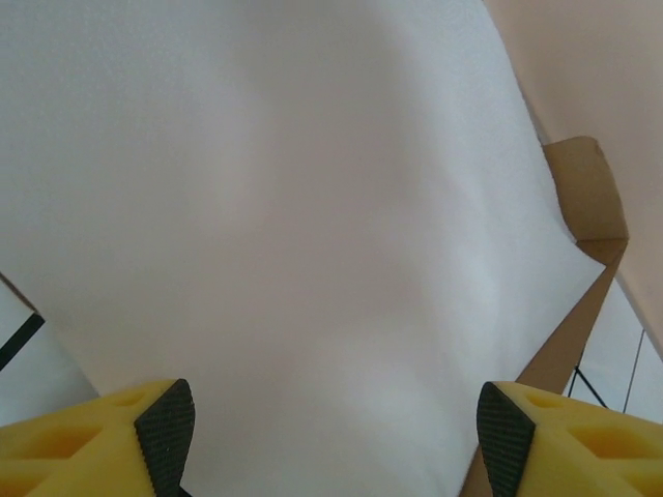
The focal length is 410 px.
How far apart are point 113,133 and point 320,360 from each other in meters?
0.08

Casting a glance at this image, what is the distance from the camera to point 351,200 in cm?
13.6

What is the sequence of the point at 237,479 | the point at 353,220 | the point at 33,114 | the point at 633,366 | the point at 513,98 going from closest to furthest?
the point at 33,114
the point at 237,479
the point at 353,220
the point at 513,98
the point at 633,366

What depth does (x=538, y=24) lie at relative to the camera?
256 millimetres

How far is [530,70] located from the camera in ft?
0.92

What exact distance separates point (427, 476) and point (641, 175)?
0.28 metres

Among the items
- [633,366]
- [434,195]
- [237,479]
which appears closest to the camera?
[237,479]

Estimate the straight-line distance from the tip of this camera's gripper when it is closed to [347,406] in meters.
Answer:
0.04

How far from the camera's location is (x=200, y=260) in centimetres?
10.5

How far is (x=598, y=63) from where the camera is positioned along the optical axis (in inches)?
10.14

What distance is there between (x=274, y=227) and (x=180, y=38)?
54mm

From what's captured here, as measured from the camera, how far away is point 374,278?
140 millimetres

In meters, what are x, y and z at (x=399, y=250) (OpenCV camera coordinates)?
(0.025, 0.000, 0.148)

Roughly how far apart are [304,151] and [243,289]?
46 millimetres

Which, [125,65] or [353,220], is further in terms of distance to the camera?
[353,220]

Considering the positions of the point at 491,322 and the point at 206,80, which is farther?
the point at 491,322

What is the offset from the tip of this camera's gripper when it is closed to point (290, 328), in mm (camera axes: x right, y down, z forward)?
(-13, -12, 26)

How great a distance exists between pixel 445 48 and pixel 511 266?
0.10 metres

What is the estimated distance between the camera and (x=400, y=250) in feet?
0.49

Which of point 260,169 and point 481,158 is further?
point 481,158

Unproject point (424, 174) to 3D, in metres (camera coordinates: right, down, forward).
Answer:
(0.036, -0.029, 0.157)

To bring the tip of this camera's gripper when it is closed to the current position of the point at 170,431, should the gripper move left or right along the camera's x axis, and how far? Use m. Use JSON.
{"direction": "left", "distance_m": 0.034}

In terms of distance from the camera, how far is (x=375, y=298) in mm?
140

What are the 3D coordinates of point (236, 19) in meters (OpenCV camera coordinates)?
(-0.026, -0.065, 0.114)

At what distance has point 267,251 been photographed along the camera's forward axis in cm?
11.7

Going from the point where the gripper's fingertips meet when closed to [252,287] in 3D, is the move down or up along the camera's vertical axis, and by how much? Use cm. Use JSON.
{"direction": "up", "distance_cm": 2.4}

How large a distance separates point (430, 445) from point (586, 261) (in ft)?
0.43
